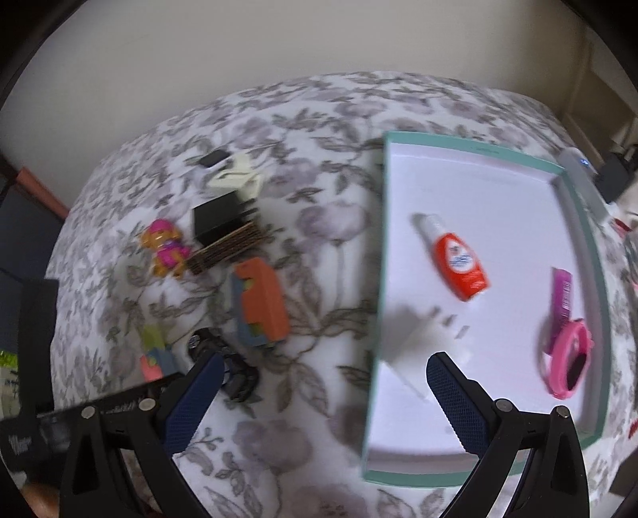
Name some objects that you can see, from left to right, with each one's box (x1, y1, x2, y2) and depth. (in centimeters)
pink dog figurine: [141, 219, 190, 278], 21.9 cm
black box: [193, 191, 256, 247], 20.8 cm
cream plastic part: [208, 153, 263, 201], 22.2 cm
white tray: [364, 132, 610, 487], 17.7 cm
white power adapter: [386, 311, 472, 401], 13.8 cm
red glue bottle: [422, 215, 489, 301], 15.7 cm

